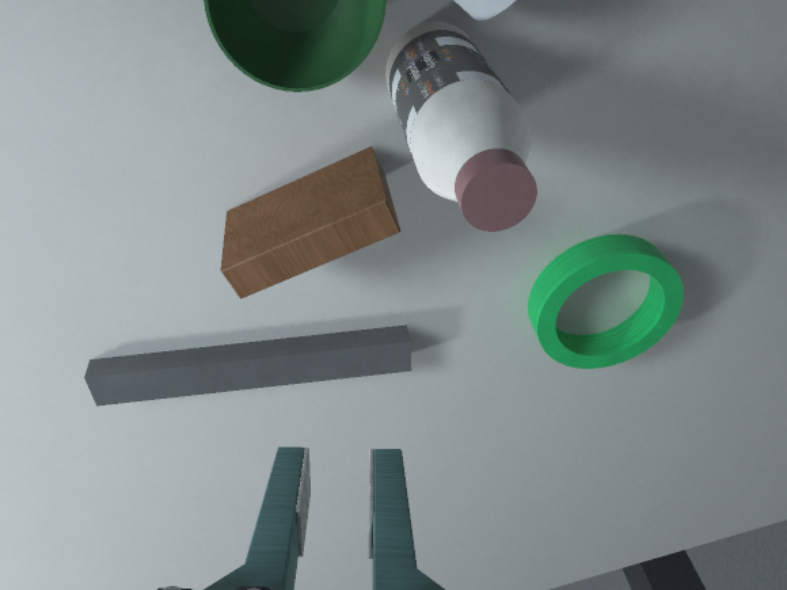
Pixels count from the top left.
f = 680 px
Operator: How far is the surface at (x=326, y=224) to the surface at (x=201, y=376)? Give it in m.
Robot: 0.177
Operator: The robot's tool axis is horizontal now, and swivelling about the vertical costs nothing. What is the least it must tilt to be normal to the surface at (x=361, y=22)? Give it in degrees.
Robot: 22
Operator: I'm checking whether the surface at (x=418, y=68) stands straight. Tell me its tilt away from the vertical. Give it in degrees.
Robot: 0
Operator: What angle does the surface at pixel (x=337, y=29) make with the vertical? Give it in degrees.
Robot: 38
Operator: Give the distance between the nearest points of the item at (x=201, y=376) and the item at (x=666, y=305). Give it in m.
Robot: 0.088
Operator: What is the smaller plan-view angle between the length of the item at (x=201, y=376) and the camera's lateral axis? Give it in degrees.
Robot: 2
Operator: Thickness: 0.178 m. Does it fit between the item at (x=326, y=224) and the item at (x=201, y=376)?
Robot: nope
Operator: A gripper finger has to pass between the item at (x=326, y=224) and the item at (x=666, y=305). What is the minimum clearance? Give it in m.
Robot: 0.136
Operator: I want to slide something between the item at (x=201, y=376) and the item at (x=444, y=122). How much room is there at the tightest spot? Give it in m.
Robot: 0.156
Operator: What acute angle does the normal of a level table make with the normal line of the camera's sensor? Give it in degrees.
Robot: 38
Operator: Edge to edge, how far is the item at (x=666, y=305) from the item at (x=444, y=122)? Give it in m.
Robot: 0.135
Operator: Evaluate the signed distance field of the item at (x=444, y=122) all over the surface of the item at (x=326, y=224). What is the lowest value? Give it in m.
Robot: 0.028
